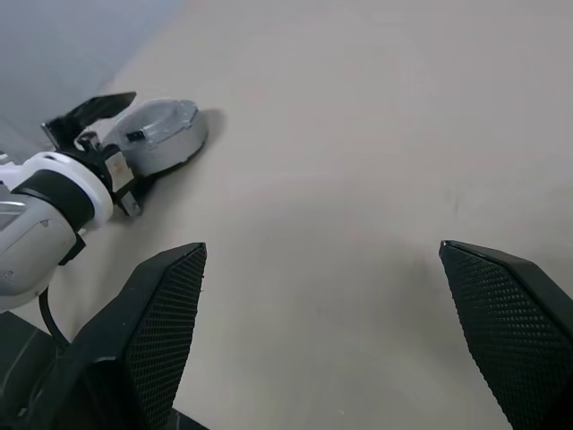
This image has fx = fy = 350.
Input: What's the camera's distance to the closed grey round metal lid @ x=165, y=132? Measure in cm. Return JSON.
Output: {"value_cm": 29.6}
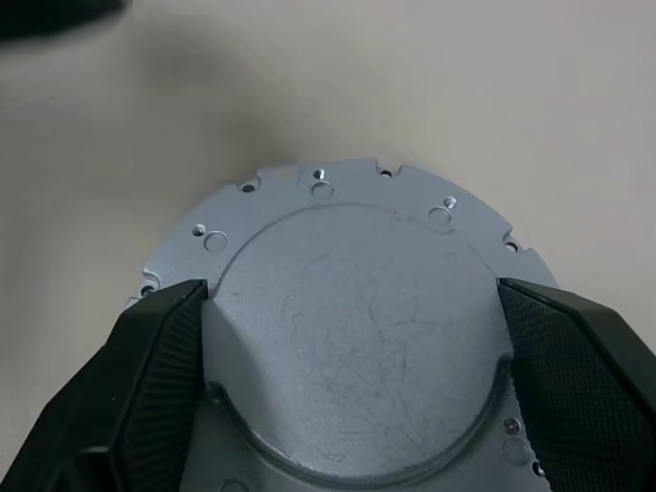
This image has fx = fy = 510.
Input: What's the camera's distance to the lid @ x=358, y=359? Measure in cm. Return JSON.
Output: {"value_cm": 9.0}
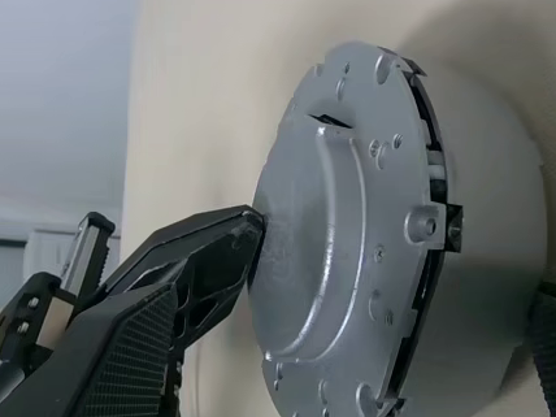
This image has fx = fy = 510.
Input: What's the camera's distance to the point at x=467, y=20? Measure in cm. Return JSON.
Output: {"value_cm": 12.9}
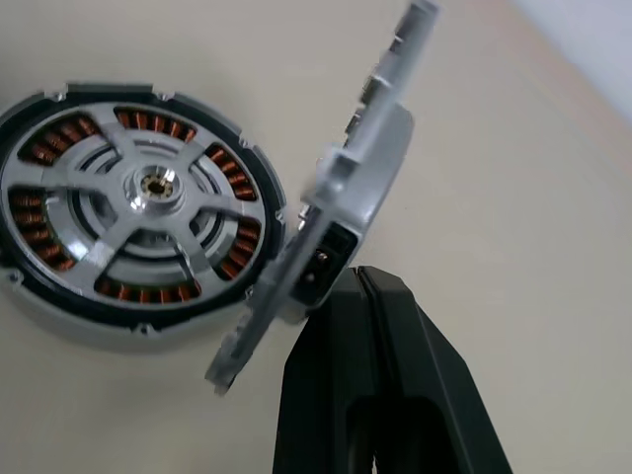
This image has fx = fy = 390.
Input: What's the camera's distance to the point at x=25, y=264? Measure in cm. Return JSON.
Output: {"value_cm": 11.2}
